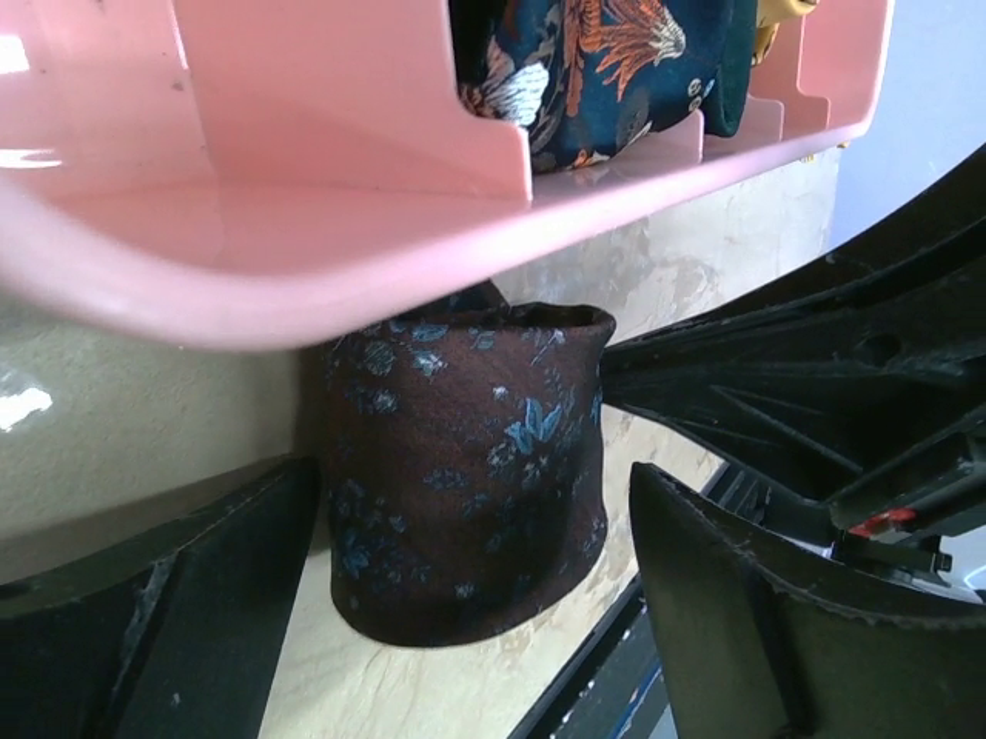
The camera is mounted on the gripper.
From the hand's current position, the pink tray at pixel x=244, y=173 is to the left.
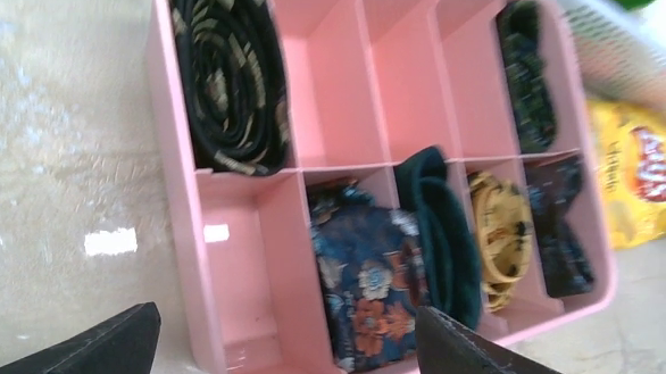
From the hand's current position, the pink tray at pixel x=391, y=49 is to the right.
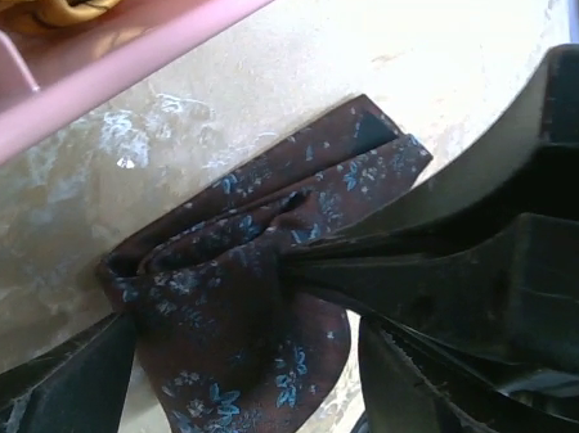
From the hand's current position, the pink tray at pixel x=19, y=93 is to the left.
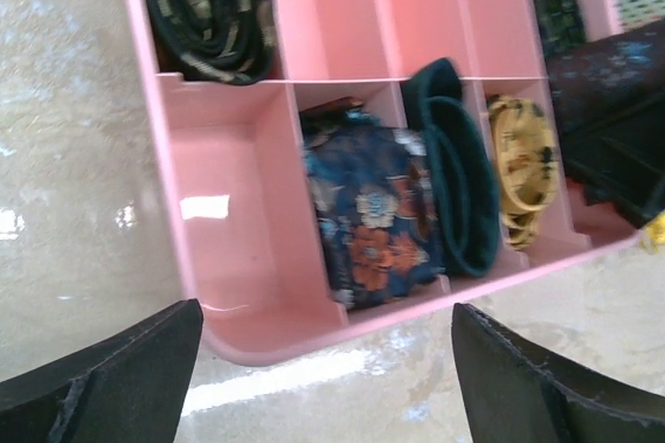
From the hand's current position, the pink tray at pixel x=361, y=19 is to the right.
